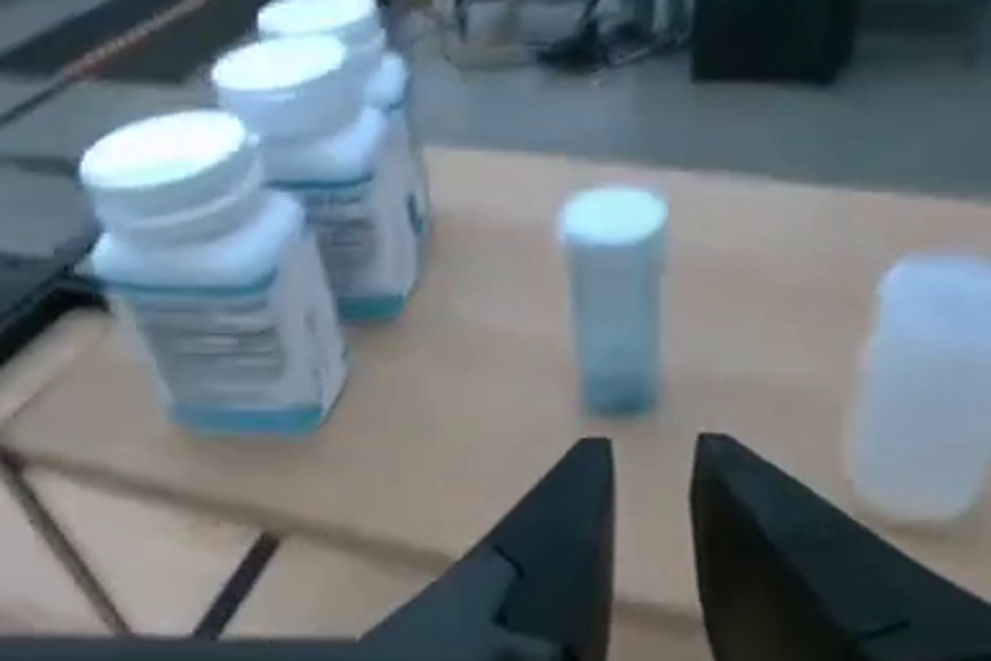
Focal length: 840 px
From the camera's viewpoint, on which side of the white-capped small bottle at <203, 262> is the small bluish bottle at <613, 219> not located: right or left?
Answer:
Left
Within the frame, could more equal-width items be lined up side by side to the left of the white-capped small bottle at <203, 262> than to its right?
Answer:
No
